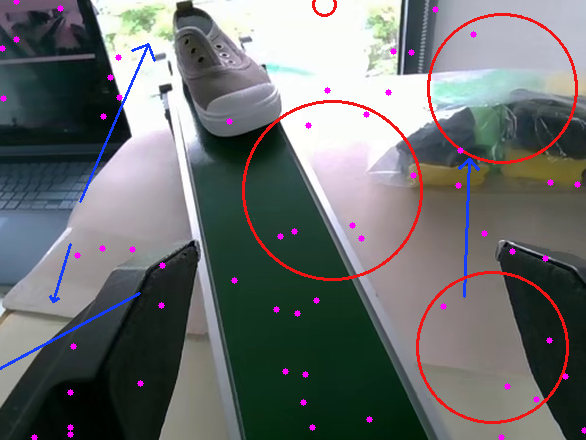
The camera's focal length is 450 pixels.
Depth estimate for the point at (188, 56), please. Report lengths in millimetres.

Approx. 369mm

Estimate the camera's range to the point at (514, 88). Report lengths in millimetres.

Approx. 358mm

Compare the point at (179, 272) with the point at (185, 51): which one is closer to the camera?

The point at (179, 272)

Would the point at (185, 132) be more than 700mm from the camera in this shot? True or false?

False

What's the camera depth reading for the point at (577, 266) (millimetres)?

Approx. 75mm

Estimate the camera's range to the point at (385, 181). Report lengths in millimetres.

Approx. 384mm

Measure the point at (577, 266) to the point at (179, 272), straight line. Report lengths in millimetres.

Approx. 75mm

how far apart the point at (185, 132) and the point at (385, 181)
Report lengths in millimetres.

Approx. 170mm

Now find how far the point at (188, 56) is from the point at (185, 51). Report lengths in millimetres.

Approx. 6mm

